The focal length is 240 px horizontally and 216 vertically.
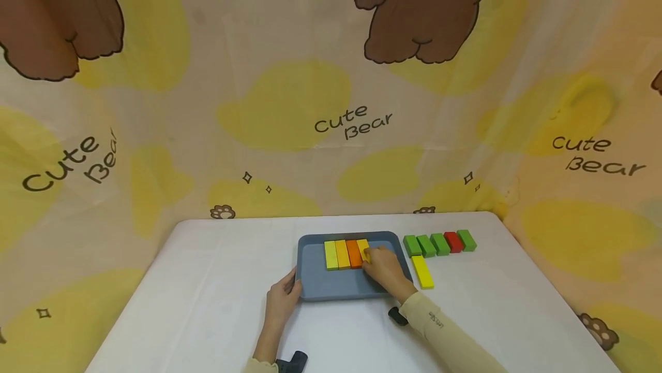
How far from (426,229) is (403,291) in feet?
0.921

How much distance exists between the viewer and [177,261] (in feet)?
2.080

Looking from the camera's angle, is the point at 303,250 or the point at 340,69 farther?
the point at 303,250

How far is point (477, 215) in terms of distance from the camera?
0.783 m

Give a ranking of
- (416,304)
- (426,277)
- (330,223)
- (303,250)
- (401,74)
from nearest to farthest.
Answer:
(416,304) < (401,74) < (426,277) < (303,250) < (330,223)

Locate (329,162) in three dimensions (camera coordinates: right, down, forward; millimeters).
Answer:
(-14, -69, 649)

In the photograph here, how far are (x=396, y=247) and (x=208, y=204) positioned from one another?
0.568 meters

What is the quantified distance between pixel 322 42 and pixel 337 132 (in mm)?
205

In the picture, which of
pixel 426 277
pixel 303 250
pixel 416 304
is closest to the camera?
pixel 416 304

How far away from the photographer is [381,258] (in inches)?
21.41

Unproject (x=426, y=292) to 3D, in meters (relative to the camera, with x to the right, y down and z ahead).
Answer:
(0.217, 0.278, 0.574)

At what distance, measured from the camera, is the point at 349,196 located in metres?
0.725

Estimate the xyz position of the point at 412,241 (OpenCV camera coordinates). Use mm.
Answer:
(216, 169, 674)

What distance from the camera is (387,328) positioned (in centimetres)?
51.0

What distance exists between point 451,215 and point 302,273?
0.504 m

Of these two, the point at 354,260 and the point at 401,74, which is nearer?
the point at 401,74

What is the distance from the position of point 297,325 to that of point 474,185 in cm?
64.8

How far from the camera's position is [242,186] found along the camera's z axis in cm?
68.5

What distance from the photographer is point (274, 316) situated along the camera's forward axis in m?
0.484

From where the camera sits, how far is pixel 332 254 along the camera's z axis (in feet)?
2.123

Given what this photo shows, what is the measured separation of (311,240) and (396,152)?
1.158 ft

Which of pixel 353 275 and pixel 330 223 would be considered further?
pixel 330 223

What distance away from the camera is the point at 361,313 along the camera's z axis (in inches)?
21.16
